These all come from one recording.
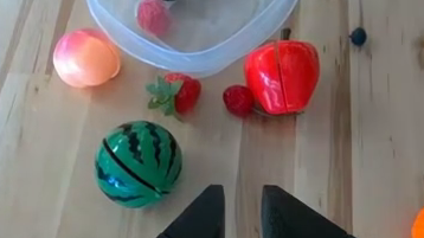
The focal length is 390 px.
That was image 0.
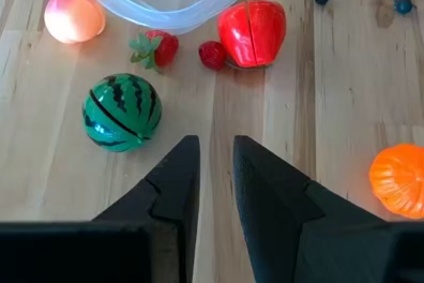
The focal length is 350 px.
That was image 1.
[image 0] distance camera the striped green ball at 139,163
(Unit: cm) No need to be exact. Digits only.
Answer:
25
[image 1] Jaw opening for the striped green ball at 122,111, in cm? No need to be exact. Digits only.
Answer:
6
